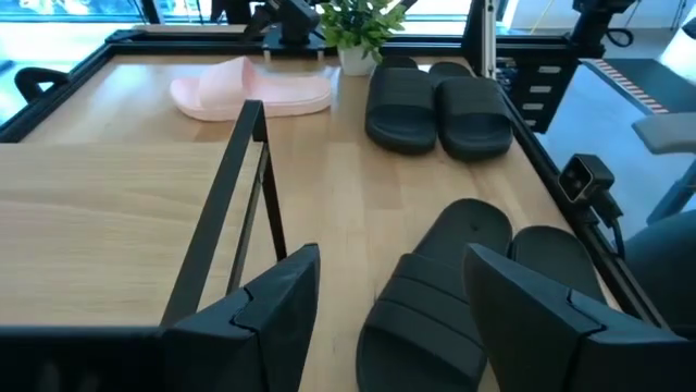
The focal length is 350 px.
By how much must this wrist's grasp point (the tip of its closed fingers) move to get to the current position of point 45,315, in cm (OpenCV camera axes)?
(-14.0, 3.0, 3.8)

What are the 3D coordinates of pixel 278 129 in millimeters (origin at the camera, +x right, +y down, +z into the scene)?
(-104, -100, 506)

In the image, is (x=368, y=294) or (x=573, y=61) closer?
(x=368, y=294)

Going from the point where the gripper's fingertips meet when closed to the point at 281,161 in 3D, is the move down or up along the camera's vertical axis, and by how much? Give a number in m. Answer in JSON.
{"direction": "up", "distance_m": 0.067}

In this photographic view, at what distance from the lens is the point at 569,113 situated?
6.704 ft

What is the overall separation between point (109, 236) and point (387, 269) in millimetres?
233

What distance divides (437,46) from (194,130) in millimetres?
486

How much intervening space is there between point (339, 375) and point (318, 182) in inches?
8.74

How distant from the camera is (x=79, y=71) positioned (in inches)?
23.56

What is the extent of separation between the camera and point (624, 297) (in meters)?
0.323

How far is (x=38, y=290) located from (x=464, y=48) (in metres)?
0.731

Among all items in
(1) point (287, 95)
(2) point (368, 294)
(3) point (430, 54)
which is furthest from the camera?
(3) point (430, 54)

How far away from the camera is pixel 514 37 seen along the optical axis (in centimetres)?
70.8

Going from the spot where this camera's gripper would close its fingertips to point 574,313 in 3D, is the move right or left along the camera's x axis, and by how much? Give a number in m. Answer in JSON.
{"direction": "right", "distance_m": 0.030}

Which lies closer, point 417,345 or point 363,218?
point 417,345

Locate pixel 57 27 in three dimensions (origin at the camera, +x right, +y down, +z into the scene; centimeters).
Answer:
(-225.0, -130.7, 266.5)

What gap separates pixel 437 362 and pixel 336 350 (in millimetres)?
83

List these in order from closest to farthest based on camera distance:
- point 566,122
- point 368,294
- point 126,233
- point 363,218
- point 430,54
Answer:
point 126,233
point 368,294
point 363,218
point 430,54
point 566,122

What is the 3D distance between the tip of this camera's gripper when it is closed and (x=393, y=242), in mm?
258

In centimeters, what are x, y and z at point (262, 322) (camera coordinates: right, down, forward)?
(-1.6, 2.2, 6.3)

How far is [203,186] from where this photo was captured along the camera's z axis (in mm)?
202

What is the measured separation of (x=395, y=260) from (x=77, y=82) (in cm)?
61.4

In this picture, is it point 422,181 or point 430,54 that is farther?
point 430,54

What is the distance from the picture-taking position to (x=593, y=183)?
0.371 m

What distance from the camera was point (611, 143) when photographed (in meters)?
1.844

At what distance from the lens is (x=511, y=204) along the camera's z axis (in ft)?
1.347

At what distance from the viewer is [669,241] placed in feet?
1.203
